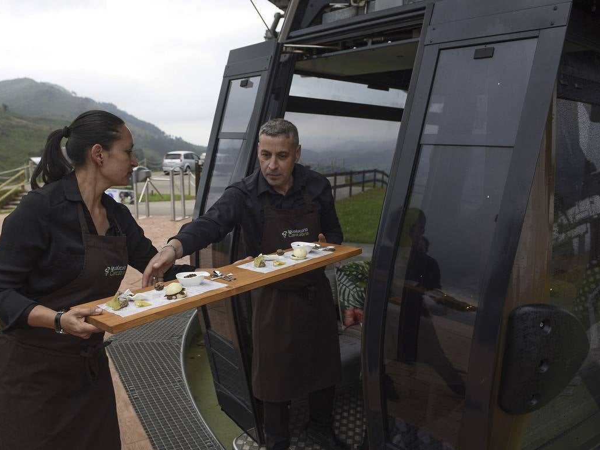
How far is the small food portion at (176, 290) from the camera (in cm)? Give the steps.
Edge pixels: (164, 290), (186, 290)
True size ≈ 7.9 cm
Size in pixels = 186 - 164 = 22 px
Focal length ≈ 480 px
Depth = focal length × true size / size in pixels = 480 × 7.9 / 22 = 172.4 cm
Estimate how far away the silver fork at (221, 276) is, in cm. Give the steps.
Edge pixels: (210, 274), (235, 278)
True size ≈ 10.2 cm
Size in pixels = √((235 - 210)² + (278 - 274)²) = 25 px
Depth = focal length × true size / size in pixels = 480 × 10.2 / 25 = 195.8 cm
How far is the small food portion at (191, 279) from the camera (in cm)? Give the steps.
Edge pixels: (176, 277), (210, 274)
True size ≈ 13.1 cm
Size in pixels = √((210 - 176)² + (277 - 274)²) = 34 px
Depth = focal length × true size / size in pixels = 480 × 13.1 / 34 = 184.9 cm
